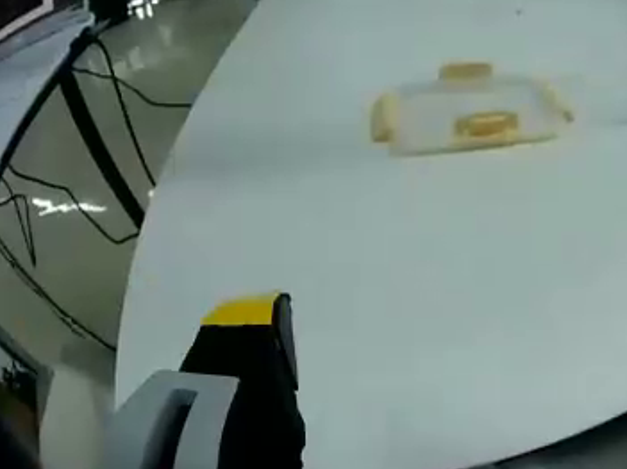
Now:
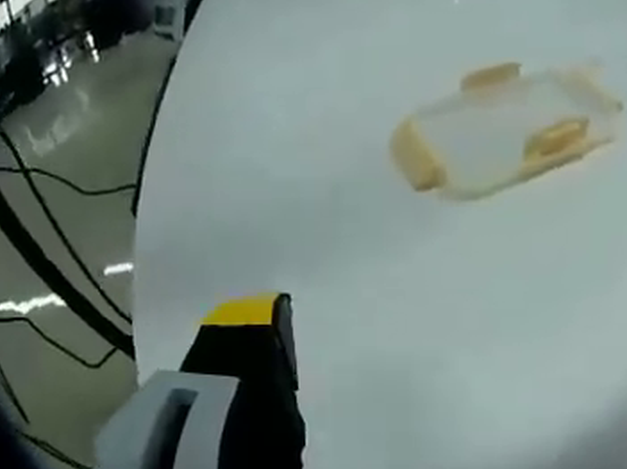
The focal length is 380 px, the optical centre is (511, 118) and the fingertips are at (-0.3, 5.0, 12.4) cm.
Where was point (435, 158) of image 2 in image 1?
[390, 122]
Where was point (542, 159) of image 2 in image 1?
[471, 138]
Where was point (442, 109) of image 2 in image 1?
[422, 90]
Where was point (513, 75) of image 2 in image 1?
[486, 74]
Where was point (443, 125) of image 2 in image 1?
[416, 102]
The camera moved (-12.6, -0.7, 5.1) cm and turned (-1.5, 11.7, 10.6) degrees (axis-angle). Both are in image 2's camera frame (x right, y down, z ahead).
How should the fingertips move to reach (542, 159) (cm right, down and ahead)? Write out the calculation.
In image 1: (471, 138)
Lens distortion: small
With the camera's turn undone = (471, 138) rotated by (1.5, -11.7, -10.6) degrees = (394, 143)
Shift in x = 394 - 542 = -148 px
Pixels from centre = 394 - 511 = -117 px
Depth = (focal length * move right - pixels from centre * move ahead) / shift = (380 * (-12.6) - (-117) * 5.1) / (-148) = (-4788 - (-596.7)) / (-148) = -4191.3 / (-148) = 28.3 cm
Right of the camera = (x - centre x) * depth / focal length = (542 - 511) * 28.3 / 380 = 2.3 cm
Down from the camera = (y - centre y) * depth / focal length = (159 - 118) * 28.3 / 380 = 3.1 cm
From the fingertips = (right, down, depth) - fingertips = (2.3, 3.1, 28.3) - (-0.3, 5.0, 12.4) = (2.6, -1.9, 15.9) cm
Between the fingers? no
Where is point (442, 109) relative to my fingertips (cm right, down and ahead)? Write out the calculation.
In image 1: (422, 90)
Lens distortion: small
With the camera's turn undone = (422, 90) rotated by (1.5, -11.7, -10.6) degrees = (330, 103)
Shift in x = 330 - 442 = -112 px
Pixels from centre = 330 - 511 = -181 px
Depth = (focal length * move right - pixels from centre * move ahead) / shift = (380 * (-12.6) - (-181) * 5.1) / (-112) = (-4788 - (-923.1)) / (-112) = -3864.9 / (-112) = 34.5 cm
Right of the camera = (x - centre x) * depth / focal length = (442 - 511) * 34.5 / 380 = -6.3 cm
Down from the camera = (y - centre y) * depth / focal length = (109 - 118) * 34.5 / 380 = -0.8 cm
From the fingertips = (right, down, depth) - fingertips = (-6.3, -0.8, 34.5) - (-0.3, 5.0, 12.4) = (-6.0, -5.8, 22.1) cm
Between the fingers? no
